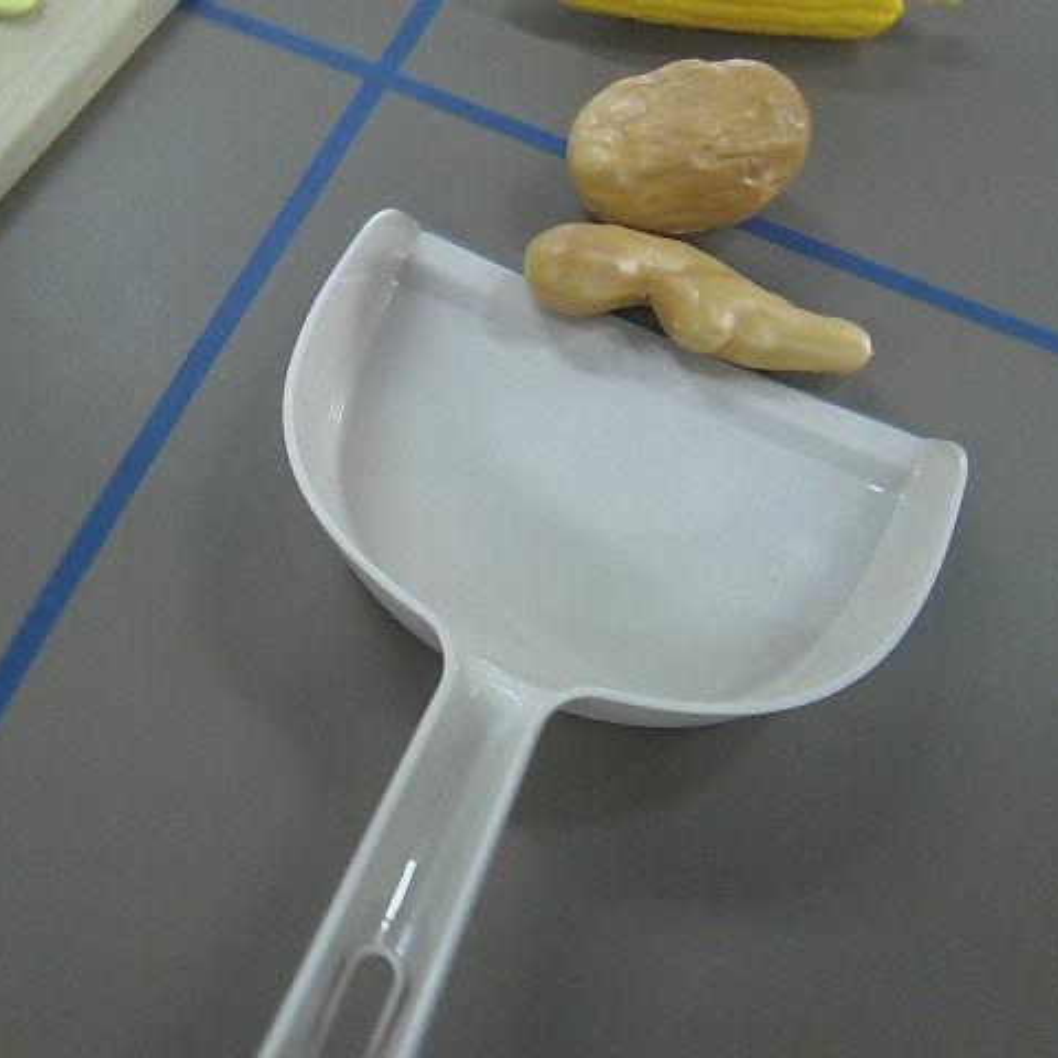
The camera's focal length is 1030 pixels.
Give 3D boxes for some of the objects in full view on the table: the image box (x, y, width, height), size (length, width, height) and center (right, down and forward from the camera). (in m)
tan ginger root: [525, 223, 348, 150]; [0.130, 0.038, 0.031]; [0.063, -0.081, 0.390] m
brown potato: [566, 60, 245, 174]; [0.089, 0.053, 0.051]; [0.059, -0.142, 0.404] m

